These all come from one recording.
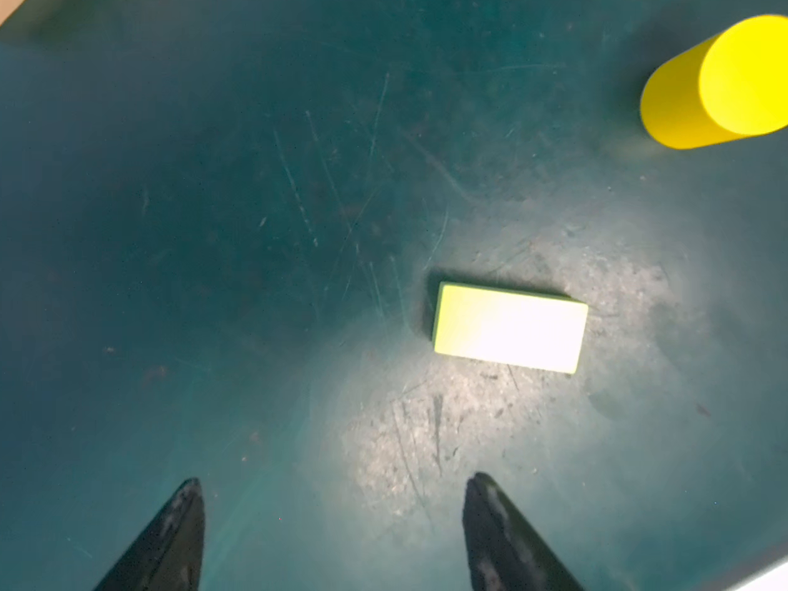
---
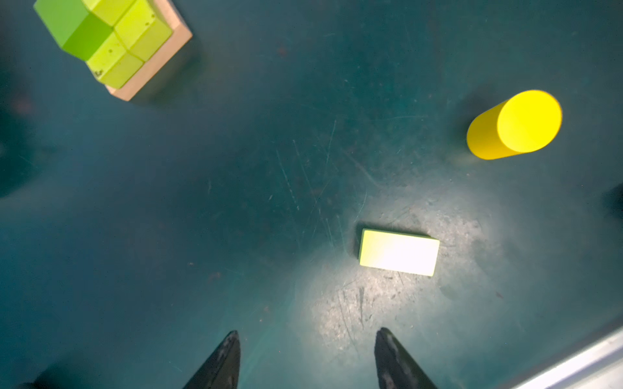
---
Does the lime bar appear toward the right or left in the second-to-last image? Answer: right
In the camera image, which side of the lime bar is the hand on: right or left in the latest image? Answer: left
